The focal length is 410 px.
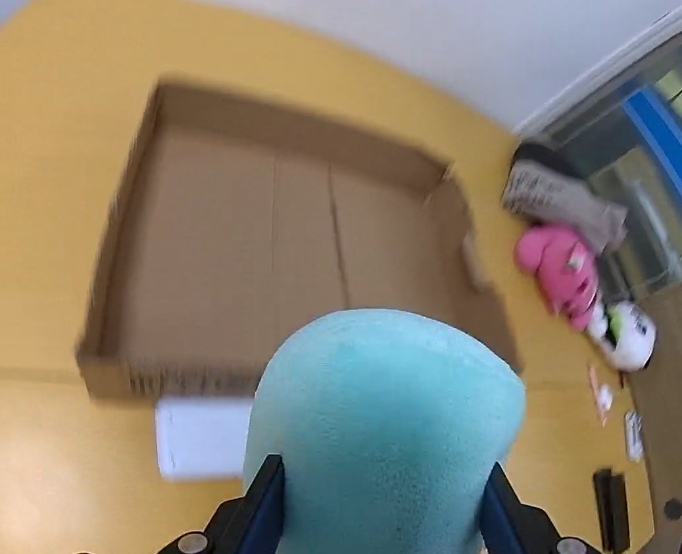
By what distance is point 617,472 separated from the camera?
0.60 metres

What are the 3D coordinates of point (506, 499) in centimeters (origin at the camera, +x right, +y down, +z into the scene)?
(4.2, 5.5, 8.5)

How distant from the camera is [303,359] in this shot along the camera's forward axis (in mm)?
110

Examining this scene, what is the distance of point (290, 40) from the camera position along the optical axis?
2.345 feet

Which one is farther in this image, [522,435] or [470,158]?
[470,158]

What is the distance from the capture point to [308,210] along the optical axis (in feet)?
1.62

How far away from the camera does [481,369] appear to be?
10.5 centimetres

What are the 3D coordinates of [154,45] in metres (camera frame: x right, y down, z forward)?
(-0.302, -0.387, 0.527)

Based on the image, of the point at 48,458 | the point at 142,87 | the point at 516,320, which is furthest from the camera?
the point at 516,320

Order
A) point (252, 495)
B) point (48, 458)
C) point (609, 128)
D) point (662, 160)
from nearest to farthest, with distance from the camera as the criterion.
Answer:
point (252, 495)
point (48, 458)
point (662, 160)
point (609, 128)

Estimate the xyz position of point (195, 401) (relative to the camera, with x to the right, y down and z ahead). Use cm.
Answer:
(-12.1, 9.7, 30.5)

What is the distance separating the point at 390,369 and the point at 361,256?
1.320 ft

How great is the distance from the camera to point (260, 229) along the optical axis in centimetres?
44.4

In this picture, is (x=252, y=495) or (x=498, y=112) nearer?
(x=252, y=495)

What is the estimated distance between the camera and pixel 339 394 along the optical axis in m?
0.10

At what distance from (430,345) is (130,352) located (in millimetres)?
293

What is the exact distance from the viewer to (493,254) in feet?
2.23

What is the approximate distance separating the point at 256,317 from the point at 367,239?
195 mm

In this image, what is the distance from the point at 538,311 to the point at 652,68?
0.84 meters

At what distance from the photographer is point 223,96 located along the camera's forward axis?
0.43m

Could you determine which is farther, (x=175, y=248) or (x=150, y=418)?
(x=175, y=248)

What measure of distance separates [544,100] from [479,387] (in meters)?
1.17

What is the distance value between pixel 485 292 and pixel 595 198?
49.6 cm
